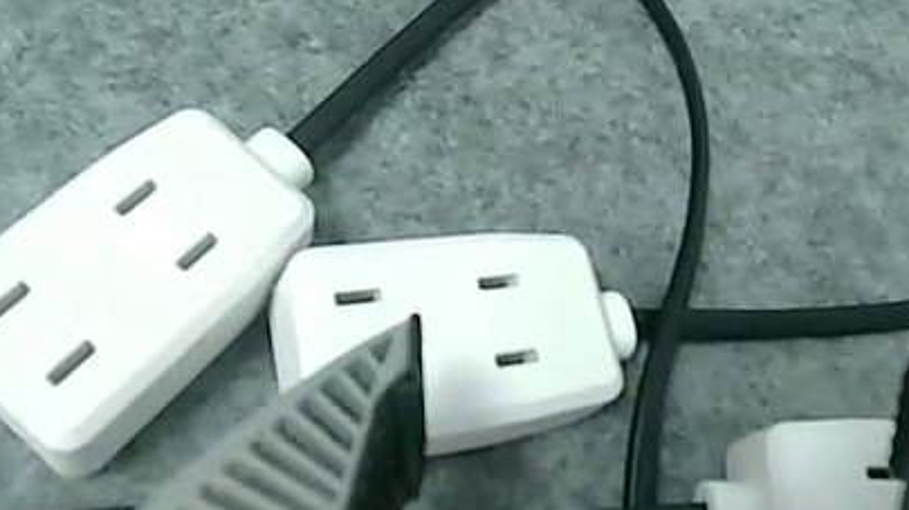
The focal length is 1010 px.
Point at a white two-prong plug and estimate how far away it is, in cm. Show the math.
Pixel: (93, 308)
Endpoints: (56, 192), (216, 352)
Span in pixels = √((216 - 56)² + (352 - 192)²) = 226 px
Actual span ≈ 3.1 cm
Distance from the camera = focal length × actual span / span in pixels = 1010 × 3.1 / 226 = 13.9 cm
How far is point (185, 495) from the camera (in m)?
0.091
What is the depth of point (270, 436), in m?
0.099
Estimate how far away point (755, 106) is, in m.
0.206
